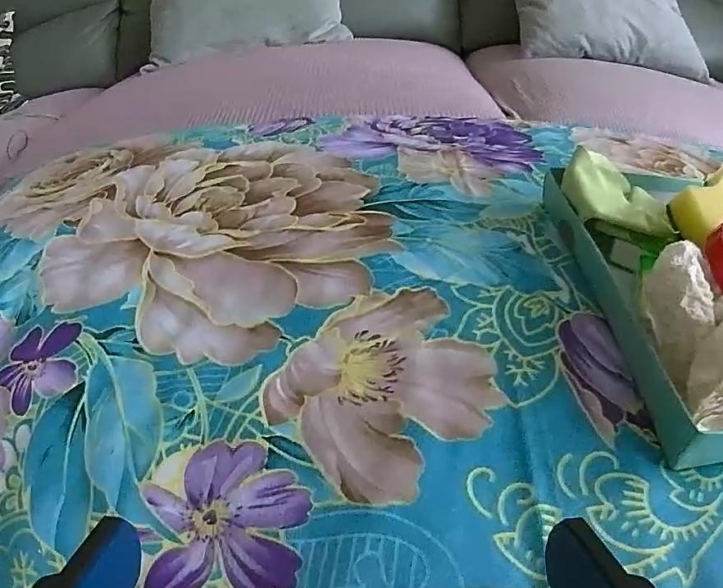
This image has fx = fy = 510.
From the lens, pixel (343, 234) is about 33.1 cm away.
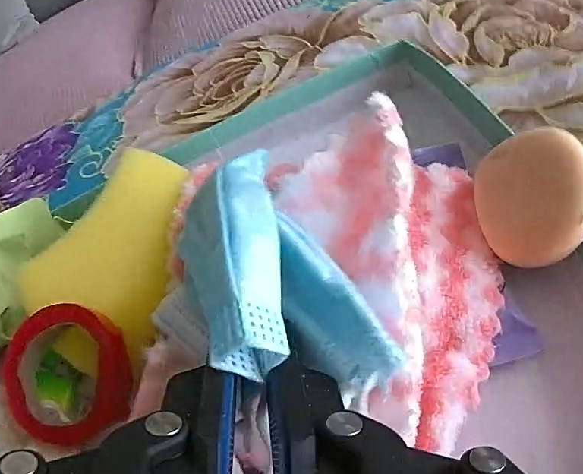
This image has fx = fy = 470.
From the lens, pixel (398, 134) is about 13.7 cm away.
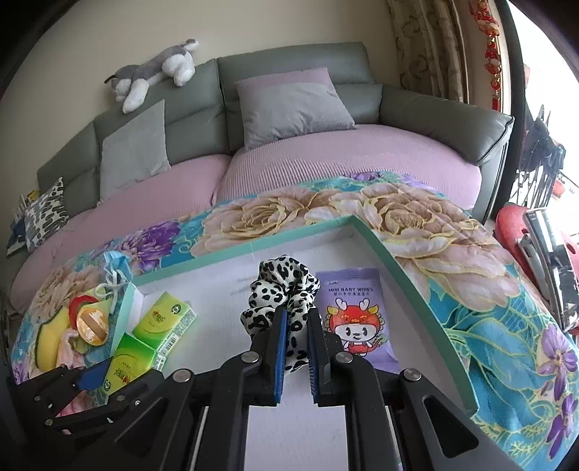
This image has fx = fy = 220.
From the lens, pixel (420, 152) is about 49.1 cm away.
